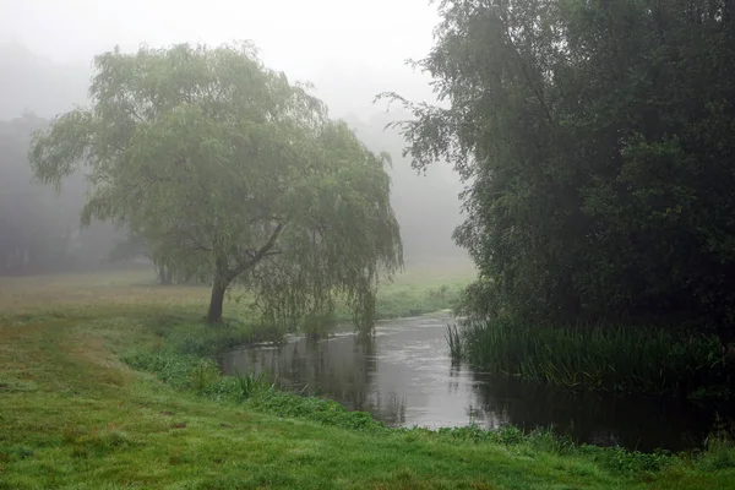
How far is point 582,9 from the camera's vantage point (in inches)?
667

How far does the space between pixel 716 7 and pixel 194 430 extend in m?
16.2

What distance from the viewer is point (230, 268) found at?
95.0ft

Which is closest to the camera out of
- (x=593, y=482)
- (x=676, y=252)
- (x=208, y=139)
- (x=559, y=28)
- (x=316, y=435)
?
(x=593, y=482)

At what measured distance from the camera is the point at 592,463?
9867mm

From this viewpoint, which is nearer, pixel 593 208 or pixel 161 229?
pixel 593 208

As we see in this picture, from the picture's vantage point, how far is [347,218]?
25328 mm

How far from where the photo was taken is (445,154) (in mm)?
22969

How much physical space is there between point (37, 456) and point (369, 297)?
1839cm

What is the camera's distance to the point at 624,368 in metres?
16.6

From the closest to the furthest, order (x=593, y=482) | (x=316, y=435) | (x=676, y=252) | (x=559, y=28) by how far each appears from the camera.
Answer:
(x=593, y=482), (x=316, y=435), (x=676, y=252), (x=559, y=28)

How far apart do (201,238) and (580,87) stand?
620 inches

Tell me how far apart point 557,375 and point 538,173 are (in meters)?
5.55

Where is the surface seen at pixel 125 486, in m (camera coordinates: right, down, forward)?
(-2.65, 2.65, 7.28)

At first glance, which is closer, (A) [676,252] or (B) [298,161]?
(A) [676,252]

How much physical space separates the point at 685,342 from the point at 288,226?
572 inches

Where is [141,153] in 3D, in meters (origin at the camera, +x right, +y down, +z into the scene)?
(-8.35, -3.37, 24.56)

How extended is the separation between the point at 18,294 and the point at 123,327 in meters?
9.38

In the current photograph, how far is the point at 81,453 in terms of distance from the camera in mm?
8633

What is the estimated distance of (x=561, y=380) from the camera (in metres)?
17.7

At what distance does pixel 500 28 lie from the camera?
18656mm

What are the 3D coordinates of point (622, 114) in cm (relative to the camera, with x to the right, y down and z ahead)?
(646, -330, 1683)

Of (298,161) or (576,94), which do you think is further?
(298,161)
